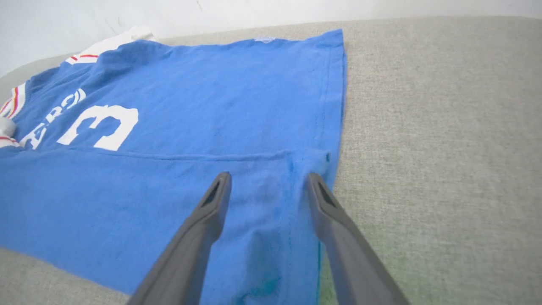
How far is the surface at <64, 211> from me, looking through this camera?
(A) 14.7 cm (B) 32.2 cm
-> A
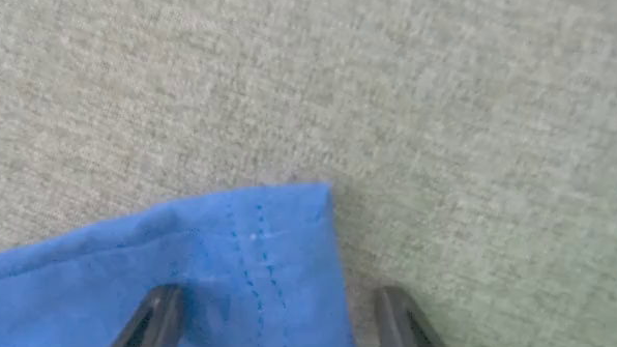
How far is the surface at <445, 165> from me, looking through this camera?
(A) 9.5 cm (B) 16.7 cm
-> A
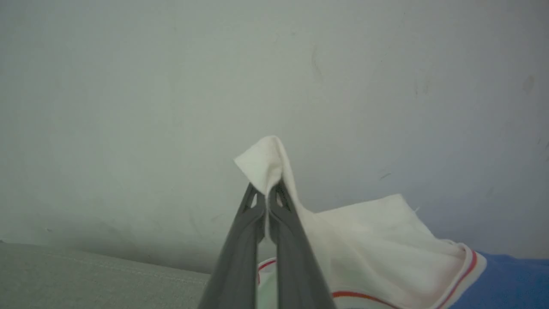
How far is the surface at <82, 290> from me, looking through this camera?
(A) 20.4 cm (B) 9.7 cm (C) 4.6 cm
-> A
